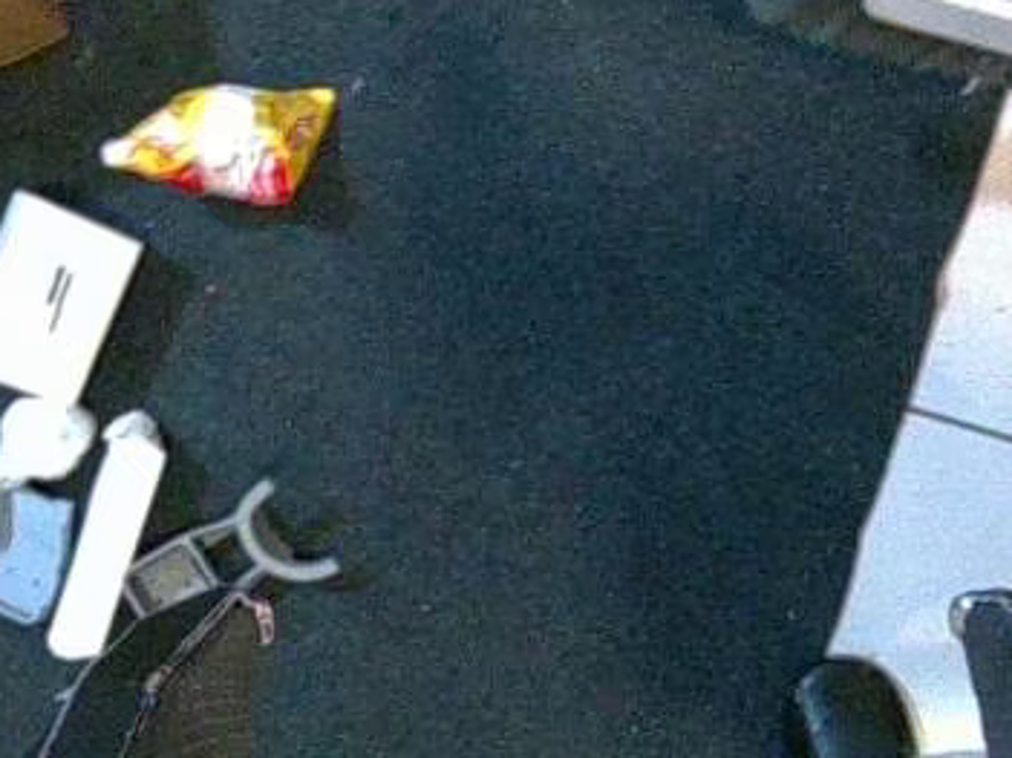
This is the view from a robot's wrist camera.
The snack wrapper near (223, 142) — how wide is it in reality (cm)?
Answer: 6 cm, roughly.
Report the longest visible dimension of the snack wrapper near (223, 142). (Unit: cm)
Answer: It's 11 cm long.
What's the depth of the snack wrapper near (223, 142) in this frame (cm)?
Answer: It's about 65 cm away.
